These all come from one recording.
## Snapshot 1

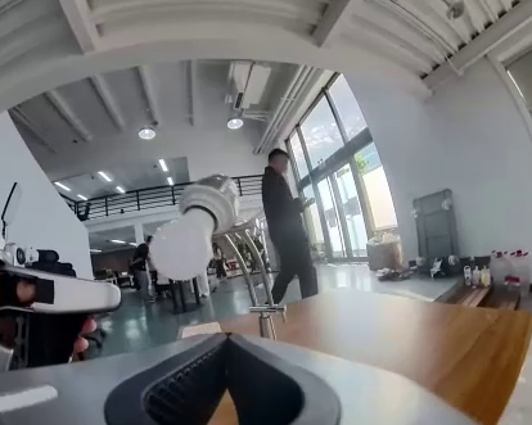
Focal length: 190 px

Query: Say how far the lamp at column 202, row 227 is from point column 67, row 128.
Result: Roughly 8.94 meters.
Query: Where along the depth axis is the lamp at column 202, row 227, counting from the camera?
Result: Roughly 0.15 meters.
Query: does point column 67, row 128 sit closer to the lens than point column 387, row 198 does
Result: Nope.
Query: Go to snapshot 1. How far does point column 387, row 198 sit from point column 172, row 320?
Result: Roughly 4.53 meters.
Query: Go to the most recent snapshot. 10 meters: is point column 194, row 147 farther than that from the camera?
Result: Nope.
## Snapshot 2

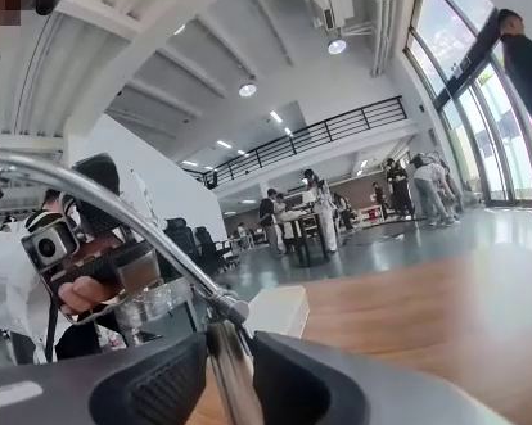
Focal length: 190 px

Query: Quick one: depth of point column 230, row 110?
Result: Roughly 7.65 meters.
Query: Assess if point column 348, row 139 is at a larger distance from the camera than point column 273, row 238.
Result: Yep.
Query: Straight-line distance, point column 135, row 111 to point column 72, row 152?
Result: Roughly 5.97 meters.
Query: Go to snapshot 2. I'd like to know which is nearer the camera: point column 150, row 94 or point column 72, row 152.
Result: Point column 72, row 152.
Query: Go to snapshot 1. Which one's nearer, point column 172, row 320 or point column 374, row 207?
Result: Point column 172, row 320.
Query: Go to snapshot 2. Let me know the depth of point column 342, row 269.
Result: Roughly 2.53 meters.
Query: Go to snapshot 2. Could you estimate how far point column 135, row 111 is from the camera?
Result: Roughly 6.02 meters.
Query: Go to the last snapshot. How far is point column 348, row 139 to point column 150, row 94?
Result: Roughly 6.84 meters.
